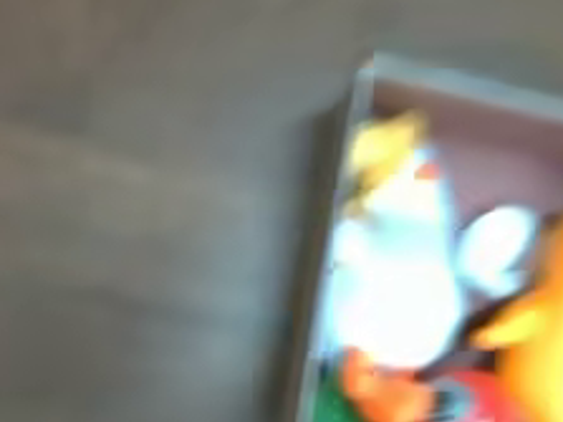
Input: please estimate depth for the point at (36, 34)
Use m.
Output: 0.450
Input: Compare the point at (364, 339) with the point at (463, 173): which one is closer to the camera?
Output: point at (364, 339)
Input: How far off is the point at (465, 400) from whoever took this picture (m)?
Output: 0.375
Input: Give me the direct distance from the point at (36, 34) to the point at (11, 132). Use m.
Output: 0.054
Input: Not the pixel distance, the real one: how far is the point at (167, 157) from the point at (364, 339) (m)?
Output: 0.149
